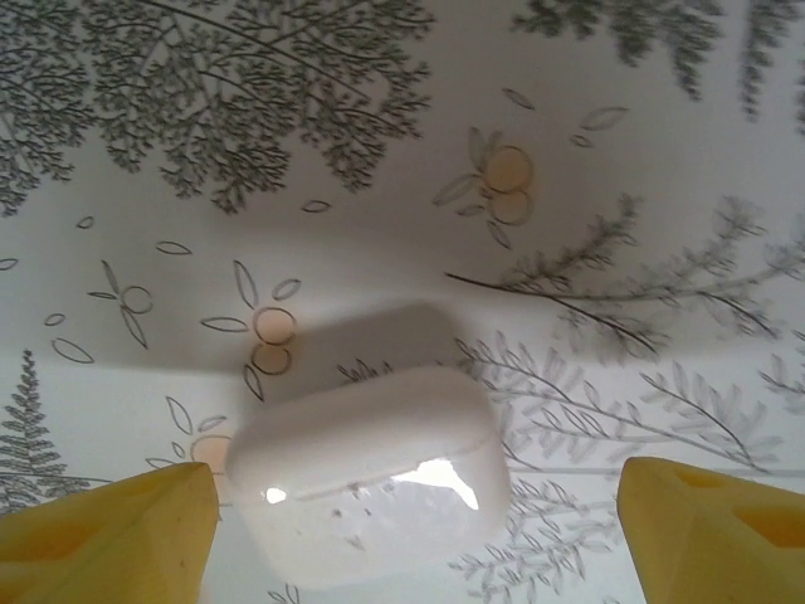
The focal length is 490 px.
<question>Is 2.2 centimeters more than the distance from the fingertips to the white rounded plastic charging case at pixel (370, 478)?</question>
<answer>Yep</answer>
